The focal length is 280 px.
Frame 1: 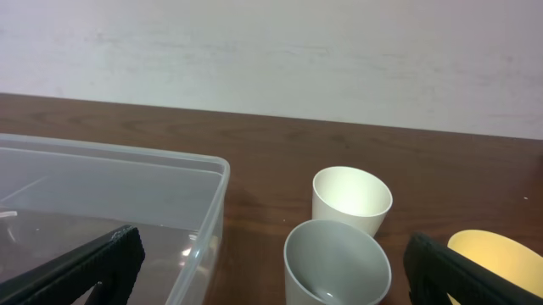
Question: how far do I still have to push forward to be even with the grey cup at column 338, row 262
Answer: About 107 mm

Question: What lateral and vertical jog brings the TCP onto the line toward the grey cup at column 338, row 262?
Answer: Right: 61 mm, then down: 118 mm

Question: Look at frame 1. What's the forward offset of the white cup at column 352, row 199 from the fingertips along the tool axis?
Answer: About 184 mm

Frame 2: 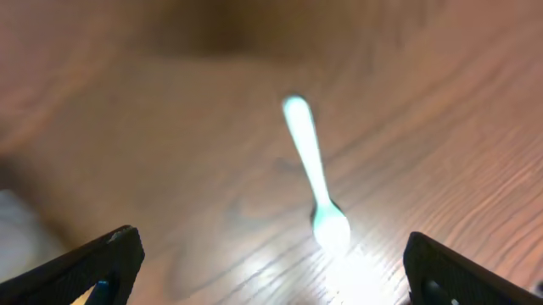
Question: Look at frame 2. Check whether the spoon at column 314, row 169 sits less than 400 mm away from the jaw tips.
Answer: Yes

